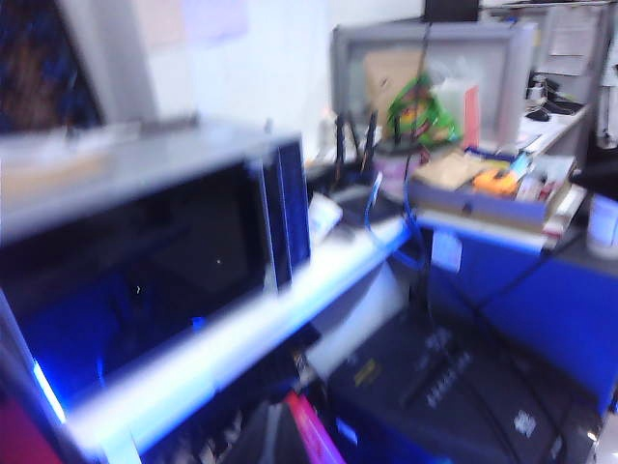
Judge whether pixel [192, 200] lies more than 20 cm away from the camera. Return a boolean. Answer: true
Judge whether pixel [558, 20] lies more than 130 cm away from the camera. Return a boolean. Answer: true
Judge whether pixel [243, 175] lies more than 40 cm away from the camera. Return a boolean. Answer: true
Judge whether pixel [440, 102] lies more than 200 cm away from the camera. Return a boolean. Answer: false
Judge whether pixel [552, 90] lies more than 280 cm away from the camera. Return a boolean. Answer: false
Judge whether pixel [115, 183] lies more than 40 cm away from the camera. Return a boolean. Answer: true
